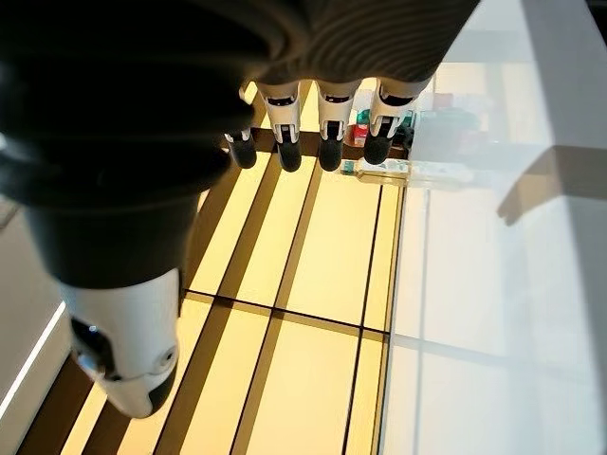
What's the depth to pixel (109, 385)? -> 0.077 meters
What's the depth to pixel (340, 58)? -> 0.076 meters
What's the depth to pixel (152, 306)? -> 0.071 meters
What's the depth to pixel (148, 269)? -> 0.066 meters
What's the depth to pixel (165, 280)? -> 0.070 meters
